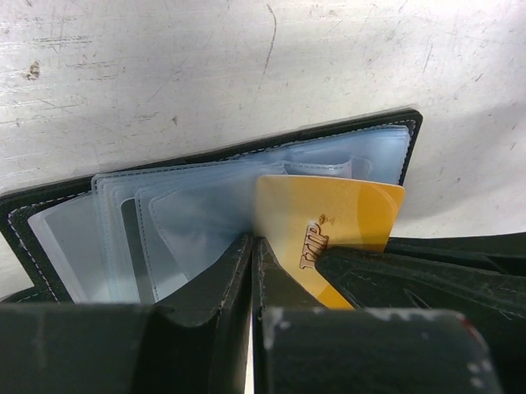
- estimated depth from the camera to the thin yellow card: 0.142 metres.
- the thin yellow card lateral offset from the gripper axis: Right 0.028 metres.
